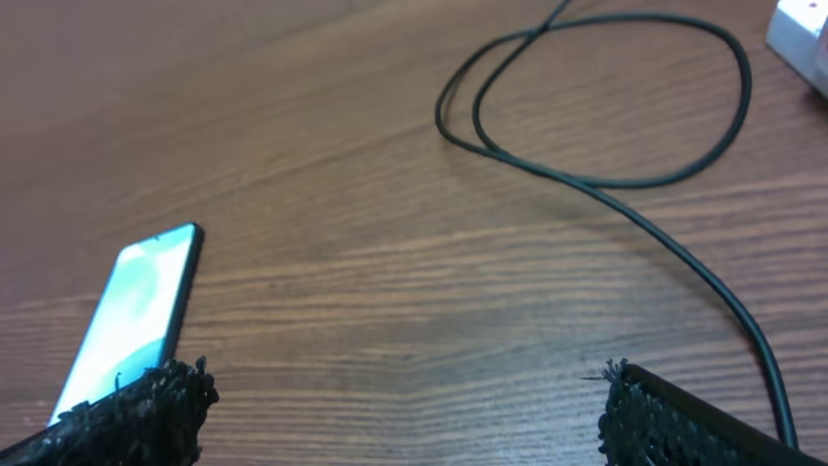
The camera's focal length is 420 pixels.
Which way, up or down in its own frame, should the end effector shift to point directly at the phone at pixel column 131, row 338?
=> Go down.
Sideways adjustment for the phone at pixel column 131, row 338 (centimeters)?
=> My estimate is 18.3 cm to the left.
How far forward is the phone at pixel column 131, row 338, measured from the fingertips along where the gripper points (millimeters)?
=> The phone at pixel column 131, row 338: 145 mm.
